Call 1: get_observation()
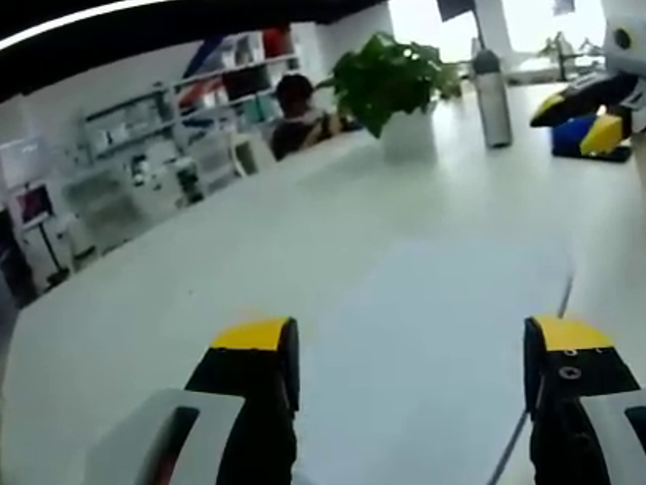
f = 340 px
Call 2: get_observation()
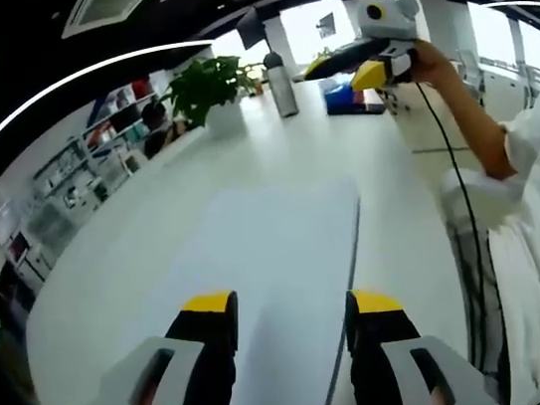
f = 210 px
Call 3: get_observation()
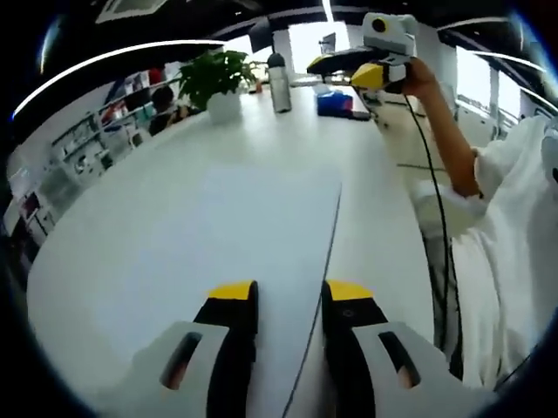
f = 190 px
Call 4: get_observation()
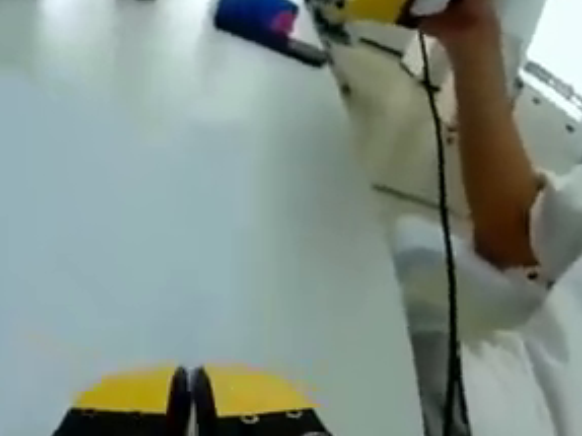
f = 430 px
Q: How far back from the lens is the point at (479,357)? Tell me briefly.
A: Approximately 31.6 centimetres.
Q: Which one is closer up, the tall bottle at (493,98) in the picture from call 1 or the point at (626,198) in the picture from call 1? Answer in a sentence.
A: It looks like the point at (626,198) in the picture from call 1 is nearer.
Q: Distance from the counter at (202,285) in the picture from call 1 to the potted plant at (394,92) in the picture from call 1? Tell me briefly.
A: Roughly 59.3 centimetres.
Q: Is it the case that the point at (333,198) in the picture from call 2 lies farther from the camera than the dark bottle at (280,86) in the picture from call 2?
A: no
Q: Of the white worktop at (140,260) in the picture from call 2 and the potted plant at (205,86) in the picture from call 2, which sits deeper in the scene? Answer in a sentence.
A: It's the potted plant.
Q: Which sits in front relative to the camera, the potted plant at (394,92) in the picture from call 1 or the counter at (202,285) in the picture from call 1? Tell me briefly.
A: the counter
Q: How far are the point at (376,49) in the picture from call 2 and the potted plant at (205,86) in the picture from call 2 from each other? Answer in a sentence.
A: I'd say 56.7 centimetres.
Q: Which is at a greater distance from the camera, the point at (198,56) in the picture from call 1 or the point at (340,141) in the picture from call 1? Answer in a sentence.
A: It's the point at (198,56) in the picture from call 1.
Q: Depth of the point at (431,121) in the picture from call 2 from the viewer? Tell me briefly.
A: Maybe 205.3 centimetres.
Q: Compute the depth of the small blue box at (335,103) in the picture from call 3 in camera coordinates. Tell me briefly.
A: Estimated at 55.4 centimetres.
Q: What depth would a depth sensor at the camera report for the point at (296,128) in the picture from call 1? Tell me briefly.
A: Around 172.1 centimetres.
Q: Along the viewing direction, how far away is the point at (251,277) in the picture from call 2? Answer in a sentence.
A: That's 21.1 centimetres.
